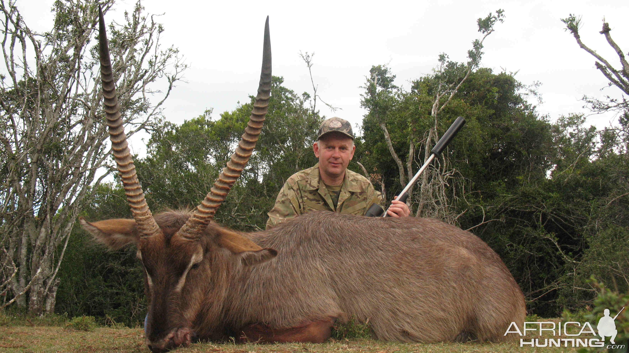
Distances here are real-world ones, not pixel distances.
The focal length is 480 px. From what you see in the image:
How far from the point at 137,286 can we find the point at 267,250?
9861mm

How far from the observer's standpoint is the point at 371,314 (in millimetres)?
4691

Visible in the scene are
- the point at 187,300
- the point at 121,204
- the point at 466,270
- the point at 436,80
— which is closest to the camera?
the point at 187,300

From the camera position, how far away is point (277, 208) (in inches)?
278

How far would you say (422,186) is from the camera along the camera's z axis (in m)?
12.7

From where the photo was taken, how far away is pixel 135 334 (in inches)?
238

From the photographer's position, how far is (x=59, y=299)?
12.8 meters

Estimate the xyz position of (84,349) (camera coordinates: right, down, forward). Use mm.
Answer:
(-2187, 1638, 4551)

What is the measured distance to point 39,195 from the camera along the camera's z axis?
10.8m

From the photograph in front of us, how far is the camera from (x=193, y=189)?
44.7ft

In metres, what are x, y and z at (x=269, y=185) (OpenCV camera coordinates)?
(-1.47, 0.30, 15.71)

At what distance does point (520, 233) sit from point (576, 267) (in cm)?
249

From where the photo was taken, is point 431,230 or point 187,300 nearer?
point 187,300

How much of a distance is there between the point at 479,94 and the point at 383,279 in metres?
13.6

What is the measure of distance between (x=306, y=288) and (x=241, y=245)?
2.47 ft

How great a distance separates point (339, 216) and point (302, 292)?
3.57ft

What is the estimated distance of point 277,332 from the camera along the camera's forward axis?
4.35 metres

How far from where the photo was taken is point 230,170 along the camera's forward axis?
4281mm

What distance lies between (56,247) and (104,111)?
3.31 meters

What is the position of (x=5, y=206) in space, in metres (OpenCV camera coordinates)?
(-6.23, 0.60, 9.65)

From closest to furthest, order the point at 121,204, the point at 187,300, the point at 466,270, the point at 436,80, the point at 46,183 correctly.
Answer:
the point at 187,300
the point at 466,270
the point at 46,183
the point at 121,204
the point at 436,80

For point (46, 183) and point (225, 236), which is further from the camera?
point (46, 183)

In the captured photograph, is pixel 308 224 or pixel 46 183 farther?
pixel 46 183
